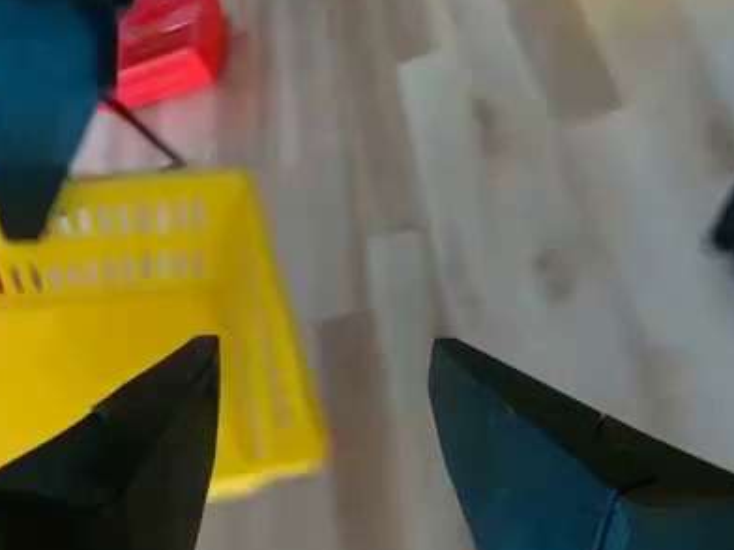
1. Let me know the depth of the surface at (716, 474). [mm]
68mm
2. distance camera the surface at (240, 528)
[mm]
378mm
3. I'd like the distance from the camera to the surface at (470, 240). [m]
0.402m
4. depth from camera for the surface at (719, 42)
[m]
0.399m
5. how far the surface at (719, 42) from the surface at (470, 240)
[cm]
19.1cm
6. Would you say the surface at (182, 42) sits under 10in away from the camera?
No
